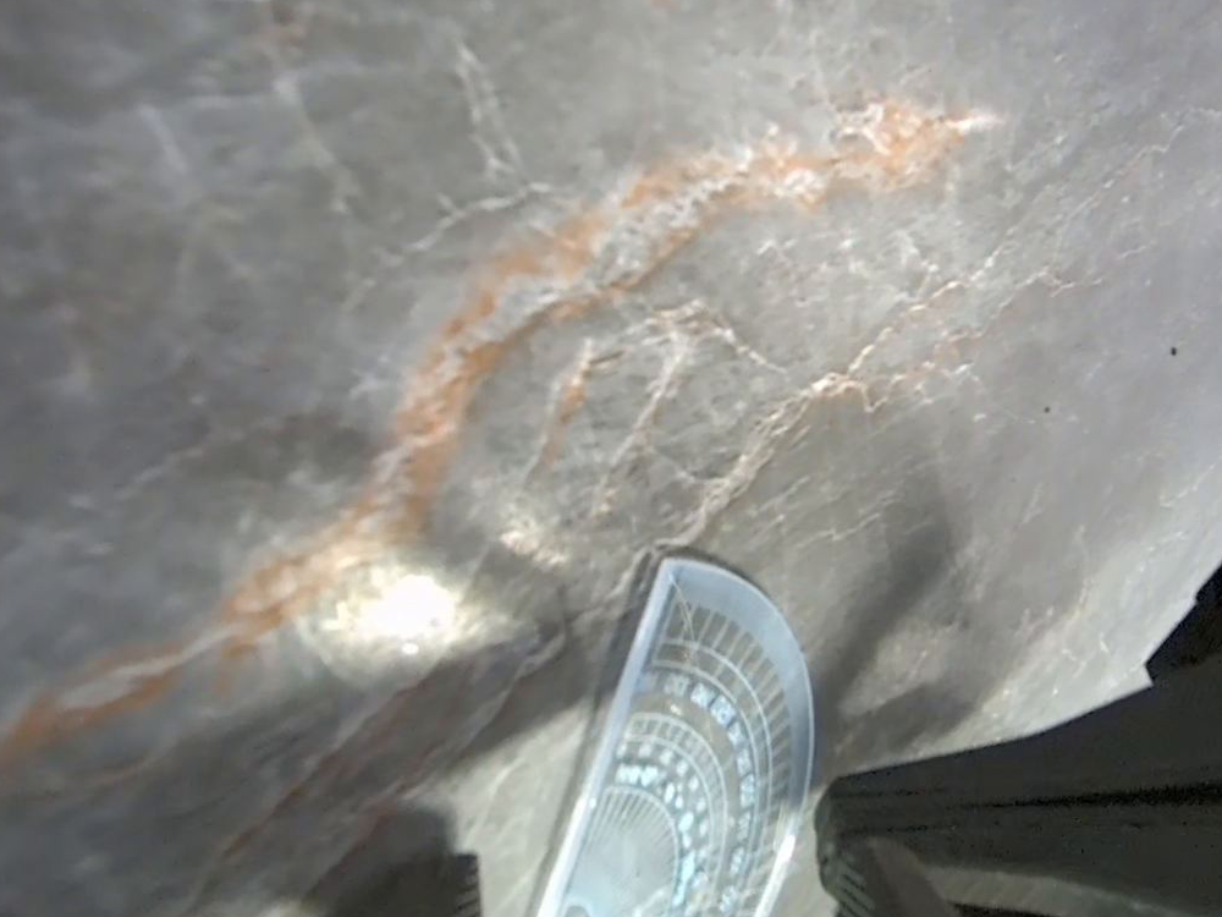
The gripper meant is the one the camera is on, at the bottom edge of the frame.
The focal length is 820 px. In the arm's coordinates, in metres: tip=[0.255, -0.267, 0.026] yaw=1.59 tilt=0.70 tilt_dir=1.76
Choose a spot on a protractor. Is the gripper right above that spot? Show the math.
Protractor: pixel (664, 846)
Where the gripper would land: (563, 806)
Gap right in the image ≈ 0.018 m
Gap up in the image ≈ -0.017 m
Image right, in the arm's axes = (cos(yaw), sin(yaw)) = (cos(1.59), sin(1.59)) = (-0.019, 1.000)
Image up, in the arm's axes = (-sin(yaw), cos(yaw)) = (-1.000, -0.019)
Move = gap right · image right + gap up · image up = 0.018 · (-0.019, 1.000) + (-0.017) · (-1.000, -0.019) = (0.017, 0.018) m
Target = tip + move = (0.255, -0.267) + (0.017, 0.018) = (0.272, -0.249) m
Length of the move = √(0.017² + 0.018²) = 0.025 m
Lined up (within 0.02 m)? 0.025 ≥ 0.02, so no
